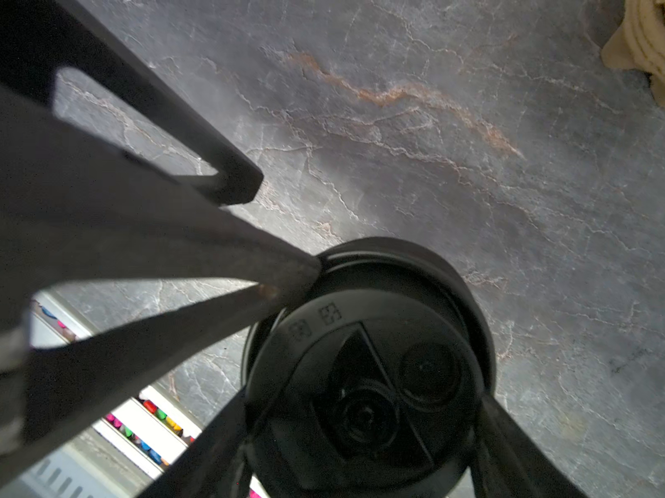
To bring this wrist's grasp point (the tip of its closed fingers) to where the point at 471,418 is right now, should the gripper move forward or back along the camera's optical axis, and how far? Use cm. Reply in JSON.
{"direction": "back", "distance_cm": 1.7}

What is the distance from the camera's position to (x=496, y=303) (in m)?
0.193

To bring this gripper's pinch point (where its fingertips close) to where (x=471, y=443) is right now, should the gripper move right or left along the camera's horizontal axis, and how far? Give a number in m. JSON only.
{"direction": "right", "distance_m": 0.026}

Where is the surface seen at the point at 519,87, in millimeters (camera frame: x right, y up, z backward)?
(127, 102, -175)

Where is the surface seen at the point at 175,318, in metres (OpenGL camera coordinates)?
(-0.039, -0.016, -0.075)

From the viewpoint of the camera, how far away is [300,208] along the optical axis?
20.4 centimetres

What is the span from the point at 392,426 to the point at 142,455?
0.857 feet

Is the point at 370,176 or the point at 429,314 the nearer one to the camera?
the point at 429,314

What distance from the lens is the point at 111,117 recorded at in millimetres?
216

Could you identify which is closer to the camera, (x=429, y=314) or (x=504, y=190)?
(x=429, y=314)

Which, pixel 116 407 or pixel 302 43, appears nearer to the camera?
pixel 116 407

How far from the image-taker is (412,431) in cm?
8.3

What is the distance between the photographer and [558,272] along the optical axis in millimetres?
185

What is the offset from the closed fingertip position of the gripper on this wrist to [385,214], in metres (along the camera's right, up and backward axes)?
(0.031, 0.070, -0.101)

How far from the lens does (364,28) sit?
184 mm

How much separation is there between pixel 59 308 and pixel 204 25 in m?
0.227

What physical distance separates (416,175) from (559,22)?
13.1 cm

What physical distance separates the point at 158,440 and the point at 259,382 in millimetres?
225

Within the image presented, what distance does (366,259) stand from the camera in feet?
0.295

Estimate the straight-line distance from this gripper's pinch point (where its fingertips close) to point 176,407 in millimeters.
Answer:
204

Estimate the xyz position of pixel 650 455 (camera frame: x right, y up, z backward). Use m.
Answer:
(0.237, -0.145, -0.190)

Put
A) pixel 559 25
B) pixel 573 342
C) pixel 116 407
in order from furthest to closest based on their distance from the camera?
1. pixel 573 342
2. pixel 559 25
3. pixel 116 407

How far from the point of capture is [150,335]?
7.1cm

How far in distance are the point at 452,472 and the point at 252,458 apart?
59mm

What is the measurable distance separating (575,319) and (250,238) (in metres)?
0.234

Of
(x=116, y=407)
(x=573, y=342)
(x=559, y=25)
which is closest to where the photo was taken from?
(x=116, y=407)

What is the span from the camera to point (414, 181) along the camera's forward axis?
19.1cm
